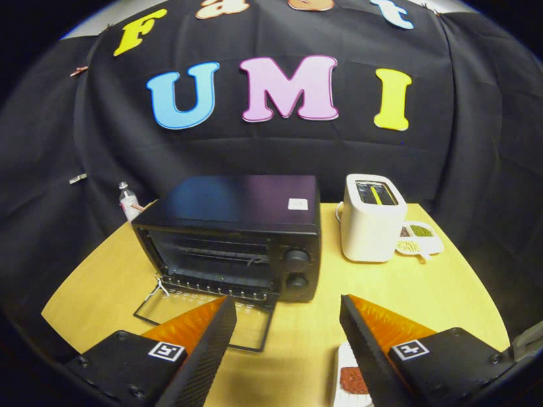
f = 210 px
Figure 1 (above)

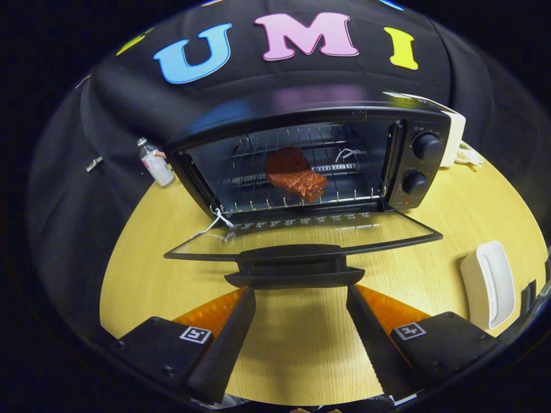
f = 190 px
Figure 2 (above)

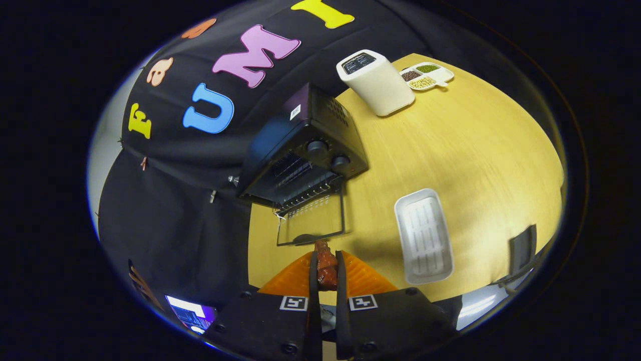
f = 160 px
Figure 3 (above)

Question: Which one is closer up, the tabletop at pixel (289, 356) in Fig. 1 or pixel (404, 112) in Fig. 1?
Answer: The tabletop at pixel (289, 356) in Fig. 1 is in front.

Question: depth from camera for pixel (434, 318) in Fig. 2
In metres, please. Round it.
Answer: 0.05 m, roughly.

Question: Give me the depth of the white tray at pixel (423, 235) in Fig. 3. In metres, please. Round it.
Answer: Somewhere near 0.22 m.

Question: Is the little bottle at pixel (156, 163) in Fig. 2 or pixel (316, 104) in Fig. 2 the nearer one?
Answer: Pixel (316, 104) in Fig. 2 is nearer the lens.

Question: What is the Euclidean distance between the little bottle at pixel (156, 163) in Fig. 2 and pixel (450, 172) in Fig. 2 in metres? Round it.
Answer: About 0.76 m, straight-line.

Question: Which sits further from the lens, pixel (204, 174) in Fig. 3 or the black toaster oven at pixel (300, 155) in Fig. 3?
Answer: I'd go with pixel (204, 174) in Fig. 3.

